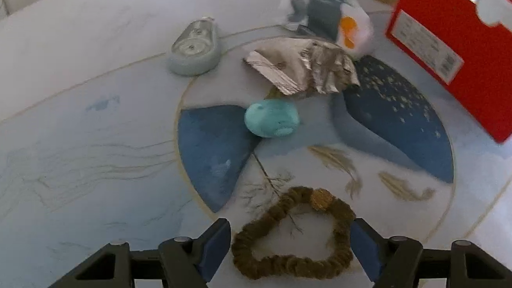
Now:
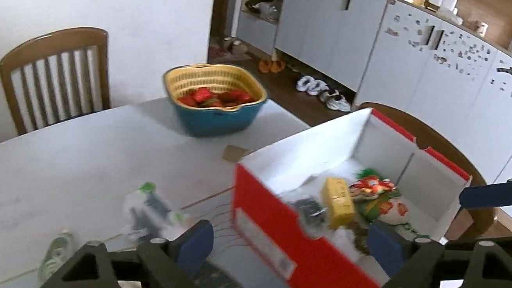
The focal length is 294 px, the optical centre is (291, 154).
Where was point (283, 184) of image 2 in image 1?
hidden
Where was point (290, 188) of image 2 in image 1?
hidden
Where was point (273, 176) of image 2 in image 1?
out of view
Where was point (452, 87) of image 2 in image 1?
out of view
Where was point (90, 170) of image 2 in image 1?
out of view
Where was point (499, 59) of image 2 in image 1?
out of view
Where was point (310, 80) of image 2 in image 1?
out of view
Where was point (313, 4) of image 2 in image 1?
out of view
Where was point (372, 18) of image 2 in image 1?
out of view
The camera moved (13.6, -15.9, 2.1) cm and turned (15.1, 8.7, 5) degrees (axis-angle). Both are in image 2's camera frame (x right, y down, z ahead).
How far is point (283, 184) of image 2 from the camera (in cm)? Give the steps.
In image 1: hidden, so can't triangulate
Depth by eye ~ 41.6 cm
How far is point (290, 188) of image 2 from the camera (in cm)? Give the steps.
In image 1: hidden, so can't triangulate
Depth by eye ~ 43.9 cm
